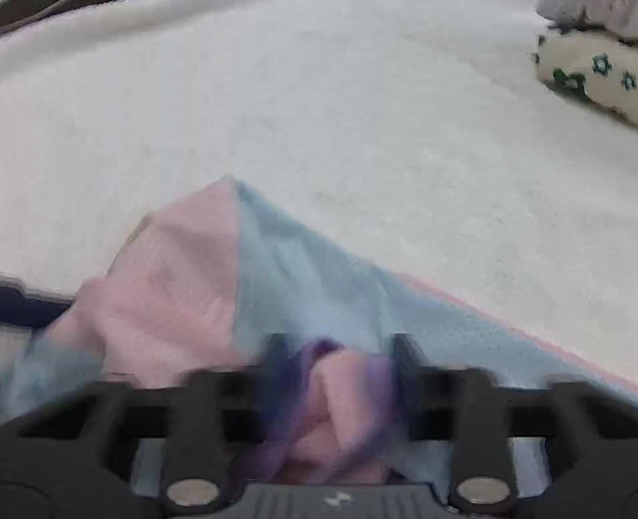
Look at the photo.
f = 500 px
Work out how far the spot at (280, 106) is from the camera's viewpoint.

I'd estimate 30.7 cm.

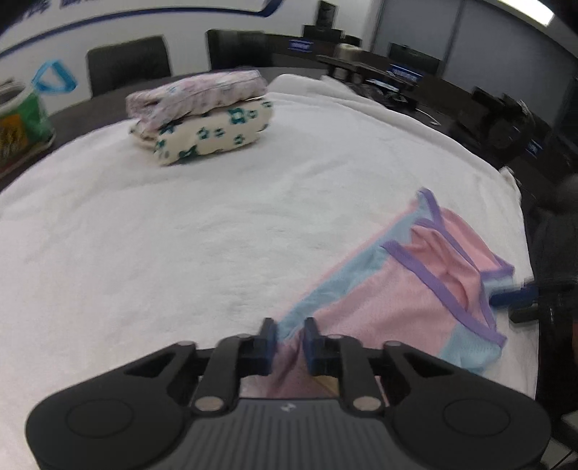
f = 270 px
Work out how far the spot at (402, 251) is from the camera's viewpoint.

I'd estimate 20.6 cm.

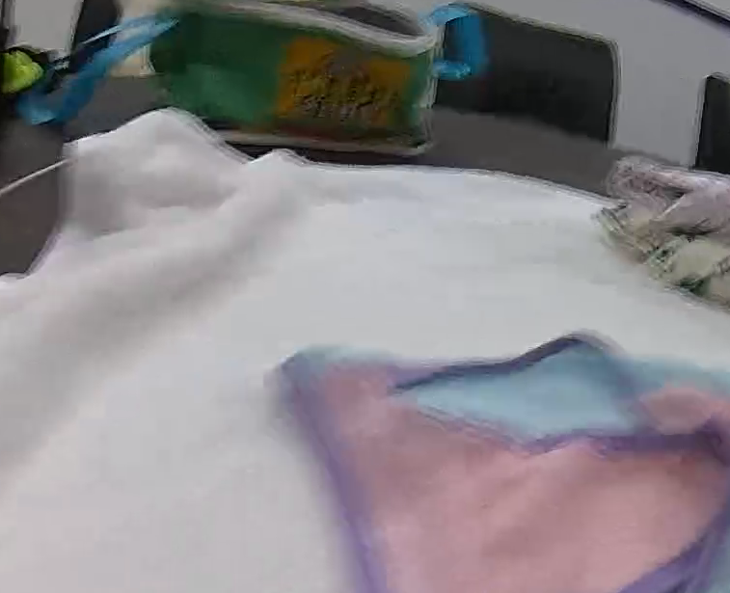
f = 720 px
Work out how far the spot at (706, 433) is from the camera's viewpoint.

I'd estimate 29.1 cm.

